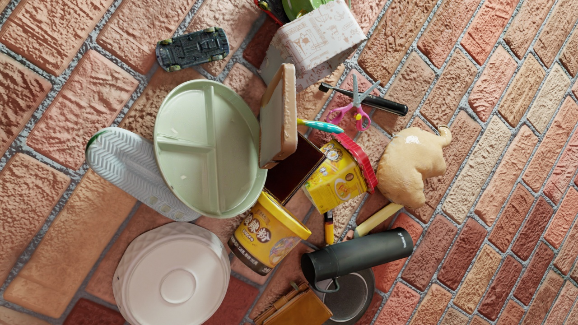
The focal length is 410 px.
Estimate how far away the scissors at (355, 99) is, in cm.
82.1
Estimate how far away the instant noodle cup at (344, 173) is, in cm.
78.8
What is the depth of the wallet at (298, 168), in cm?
75.4
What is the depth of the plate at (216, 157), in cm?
67.8
